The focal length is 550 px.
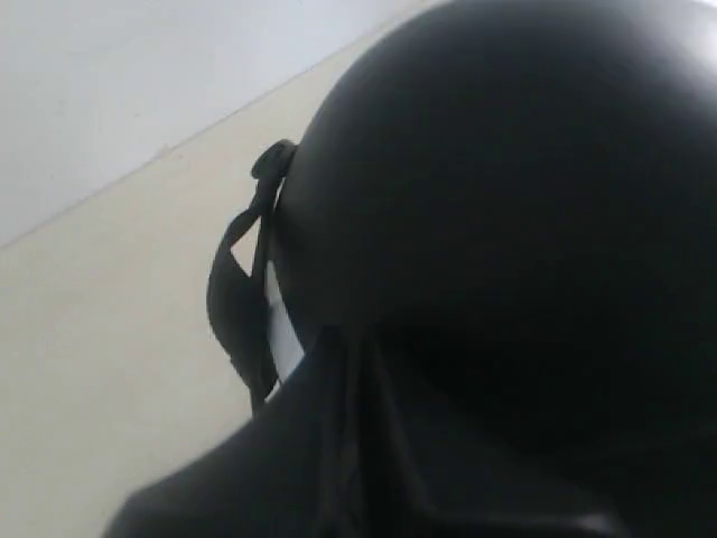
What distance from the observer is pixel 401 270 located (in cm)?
11.7

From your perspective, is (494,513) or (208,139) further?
(208,139)

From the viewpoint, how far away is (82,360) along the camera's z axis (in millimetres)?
483

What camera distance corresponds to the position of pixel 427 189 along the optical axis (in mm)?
117

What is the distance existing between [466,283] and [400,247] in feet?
0.05

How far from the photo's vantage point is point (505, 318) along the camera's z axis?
0.353ft

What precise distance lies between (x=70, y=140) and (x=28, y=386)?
8.77 inches

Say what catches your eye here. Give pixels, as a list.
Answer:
- chin strap (241,303)
- shell (517,202)

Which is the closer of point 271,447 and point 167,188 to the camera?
point 271,447

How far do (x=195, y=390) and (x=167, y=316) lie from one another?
0.258 ft

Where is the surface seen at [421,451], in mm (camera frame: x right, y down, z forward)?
(8, 26, 69)

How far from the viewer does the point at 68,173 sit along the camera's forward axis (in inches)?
21.49

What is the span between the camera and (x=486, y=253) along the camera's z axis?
110 mm

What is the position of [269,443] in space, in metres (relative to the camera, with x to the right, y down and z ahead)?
(-0.011, 0.025, 0.070)

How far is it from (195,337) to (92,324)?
0.09 meters

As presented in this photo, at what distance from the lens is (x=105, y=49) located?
1.585 feet

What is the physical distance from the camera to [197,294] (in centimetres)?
52.4

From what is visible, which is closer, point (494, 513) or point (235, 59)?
point (494, 513)
